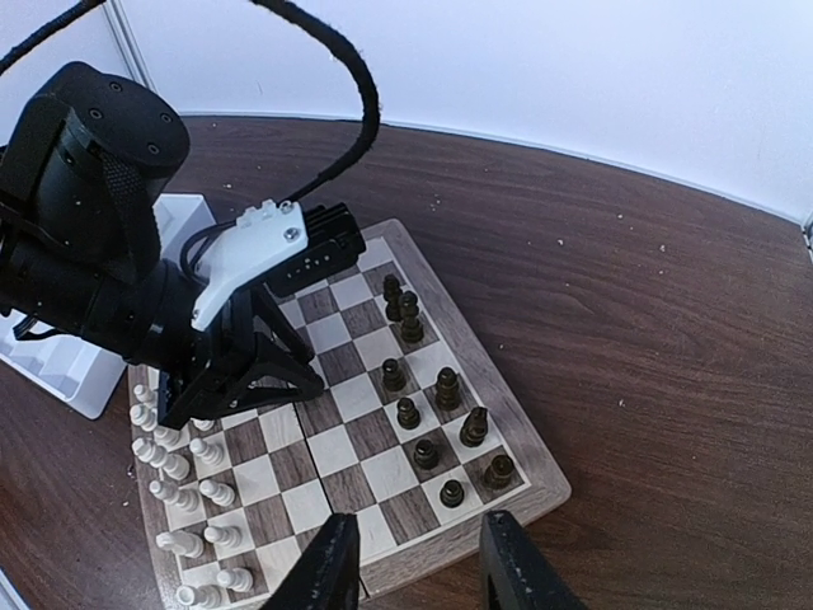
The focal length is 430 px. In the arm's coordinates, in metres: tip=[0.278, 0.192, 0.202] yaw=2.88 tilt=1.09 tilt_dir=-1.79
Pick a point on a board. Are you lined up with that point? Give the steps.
Board: pixel (302, 463)
Where the gripper would land if lowered vertically: (446, 572)
Error right in the image ≈ -0.092 m
Error up in the image ≈ 0.071 m
Image right, in the arm's axes = (cos(yaw), sin(yaw)) = (cos(2.88), sin(2.88)) = (-0.966, 0.259)
Image up, in the arm's axes = (-sin(yaw), cos(yaw)) = (-0.259, -0.966)
Move = error right * image right + error up * image up = -0.092 * (-0.966, 0.259) + 0.071 * (-0.259, -0.966) = (0.070, -0.092) m
New position = tip + move = (0.278, 0.192) + (0.070, -0.092) = (0.348, 0.100) m
Distance to move = sqrt(0.070^2 + (-0.092)^2) = 0.116 m
Lined up (within 0.02 m)? 0.116 >= 0.02, so no
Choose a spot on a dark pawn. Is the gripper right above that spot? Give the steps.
Dark pawn: pixel (475, 426)
Where the gripper would land if lowered vertically: (446, 572)
Error right in the image ≈ 0.022 m
Error up in the image ≈ 0.081 m
Image right, in the arm's axes = (cos(yaw), sin(yaw)) = (cos(2.88), sin(2.88)) = (-0.966, 0.259)
Image up, in the arm's axes = (-sin(yaw), cos(yaw)) = (-0.259, -0.966)
Move = error right * image right + error up * image up = 0.022 * (-0.966, 0.259) + 0.081 * (-0.259, -0.966) = (-0.042, -0.073) m
New position = tip + move = (0.278, 0.192) + (-0.042, -0.073) = (0.236, 0.119) m
Distance to move = sqrt((-0.042)^2 + (-0.073)^2) = 0.084 m
Lined up (within 0.02 m)? 0.084 >= 0.02, so no
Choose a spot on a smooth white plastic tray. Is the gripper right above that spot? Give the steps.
Smooth white plastic tray: pixel (74, 369)
Where the gripper would land if lowered vertically: (446, 572)
Error right in the image ≈ -0.379 m
Error up in the image ≈ 0.155 m
Image right, in the arm's axes = (cos(yaw), sin(yaw)) = (cos(2.88), sin(2.88)) = (-0.966, 0.259)
Image up, in the arm's axes = (-sin(yaw), cos(yaw)) = (-0.259, -0.966)
Move = error right * image right + error up * image up = -0.379 * (-0.966, 0.259) + 0.155 * (-0.259, -0.966) = (0.326, -0.248) m
New position = tip + move = (0.278, 0.192) + (0.326, -0.248) = (0.604, -0.056) m
Distance to move = sqrt(0.326^2 + (-0.248)^2) = 0.410 m
Lined up (within 0.02 m)? 0.410 >= 0.02, so no
